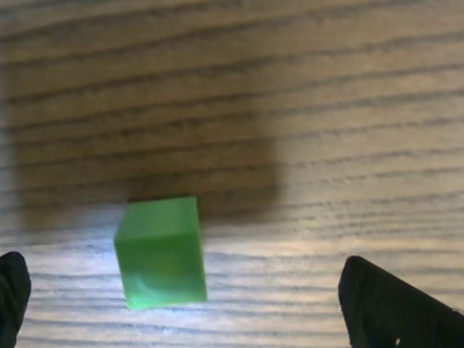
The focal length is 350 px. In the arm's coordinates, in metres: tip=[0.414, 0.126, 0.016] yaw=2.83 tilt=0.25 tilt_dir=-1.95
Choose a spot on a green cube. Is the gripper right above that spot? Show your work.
Green cube: pixel (161, 252)
Going straight down, the gripper lands at: (182, 263)
Error right in the image ≈ -0.007 m
Error up in the image ≈ 0.003 m
Image right, in the arm's axes = (cos(yaw), sin(yaw)) = (cos(2.83), sin(2.83)) = (-0.952, 0.307)
Image up, in the arm's axes = (-sin(yaw), cos(yaw)) = (-0.307, -0.952)
Move = error right * image right + error up * image up = -0.007 * (-0.952, 0.307) + 0.003 * (-0.307, -0.952) = (0.006, -0.005) m
Goal = tip + move = (0.414, 0.126) + (0.006, -0.005) = (0.420, 0.121) m
Length of the move = sqrt(0.006^2 + (-0.005)^2) = 0.008 m
Lined up (within 0.02 m)? 0.008 < 0.02, so yes
